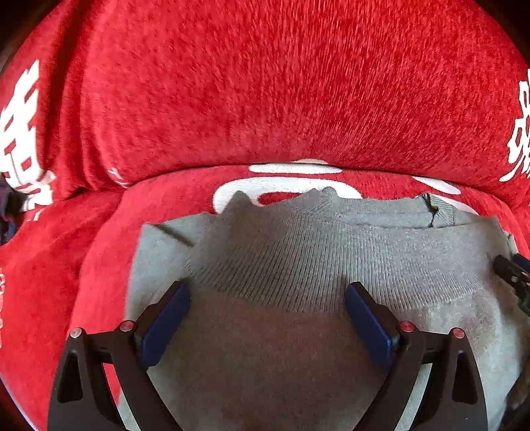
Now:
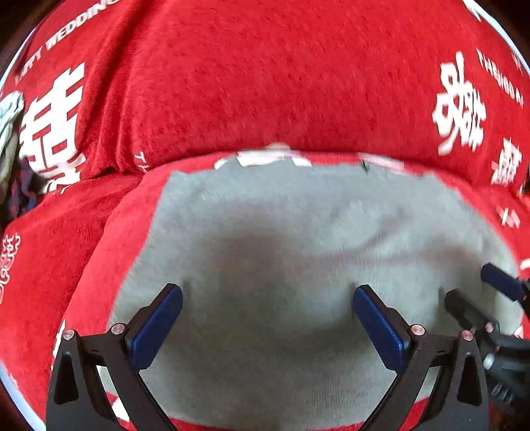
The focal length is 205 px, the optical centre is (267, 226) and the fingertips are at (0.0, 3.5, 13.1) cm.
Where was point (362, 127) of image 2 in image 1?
[436, 149]
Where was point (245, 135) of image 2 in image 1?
[260, 145]
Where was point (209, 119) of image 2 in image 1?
[199, 122]
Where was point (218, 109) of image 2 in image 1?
[212, 107]
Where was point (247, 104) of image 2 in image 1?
[261, 100]
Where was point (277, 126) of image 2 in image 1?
[311, 136]
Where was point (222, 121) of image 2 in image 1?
[221, 125]
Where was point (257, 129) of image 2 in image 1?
[279, 138]
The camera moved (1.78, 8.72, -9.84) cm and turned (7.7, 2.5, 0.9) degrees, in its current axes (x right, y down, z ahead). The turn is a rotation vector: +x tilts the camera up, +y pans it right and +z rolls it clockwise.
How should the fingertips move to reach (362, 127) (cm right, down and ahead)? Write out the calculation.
Match in image 1: (436, 149)
Lens distortion: too large to triangulate
Depth by eye: about 25.3 cm
Right of the camera: about 14.1 cm
Down from the camera: about -14.6 cm
From the fingertips = (right, down, depth) - fingertips = (14.1, -14.6, 25.3) - (0.0, 3.5, 13.1) = (14.1, -18.1, 12.2) cm
If I closed now, would that point be between the fingertips? no
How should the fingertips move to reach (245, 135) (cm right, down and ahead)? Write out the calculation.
Match in image 1: (260, 145)
Lens distortion: too large to triangulate
Depth by eye: about 28.0 cm
Right of the camera: about -3.2 cm
Down from the camera: about -13.5 cm
From the fingertips = (right, down, depth) - fingertips = (-3.2, -13.5, 28.0) - (0.0, 3.5, 13.1) = (-3.2, -17.0, 14.9) cm
If I closed now, would that point be between the fingertips? no
